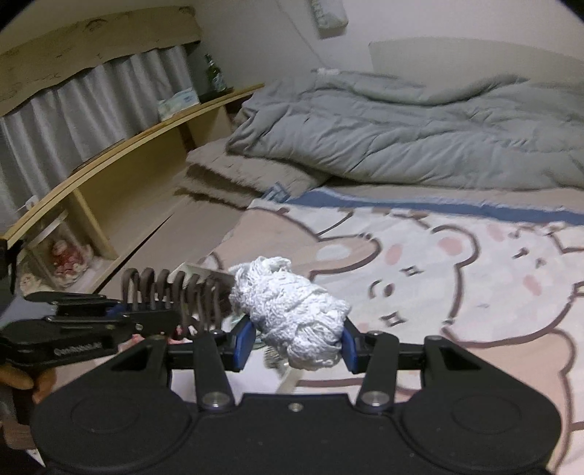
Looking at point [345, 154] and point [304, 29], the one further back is point [304, 29].
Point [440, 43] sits 0.727 m from the camera.
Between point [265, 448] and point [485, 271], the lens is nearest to point [265, 448].
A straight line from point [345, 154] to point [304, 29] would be 0.799 m long.
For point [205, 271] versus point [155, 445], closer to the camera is point [155, 445].
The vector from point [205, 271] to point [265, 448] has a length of 0.479 m.
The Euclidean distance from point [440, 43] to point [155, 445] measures 1.266 m.
